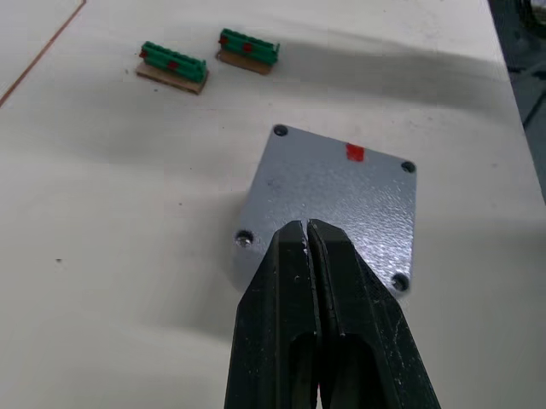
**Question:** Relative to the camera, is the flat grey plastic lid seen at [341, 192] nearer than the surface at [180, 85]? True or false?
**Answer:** true

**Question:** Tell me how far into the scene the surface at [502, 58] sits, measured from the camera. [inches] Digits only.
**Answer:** 13.3

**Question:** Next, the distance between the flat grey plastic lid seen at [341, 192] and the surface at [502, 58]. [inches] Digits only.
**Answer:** 12.1

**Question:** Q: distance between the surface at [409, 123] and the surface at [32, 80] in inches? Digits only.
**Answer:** 11.1

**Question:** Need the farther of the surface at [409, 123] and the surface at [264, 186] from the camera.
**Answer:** surface at [409, 123]

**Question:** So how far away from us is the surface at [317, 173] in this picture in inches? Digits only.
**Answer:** 6.2

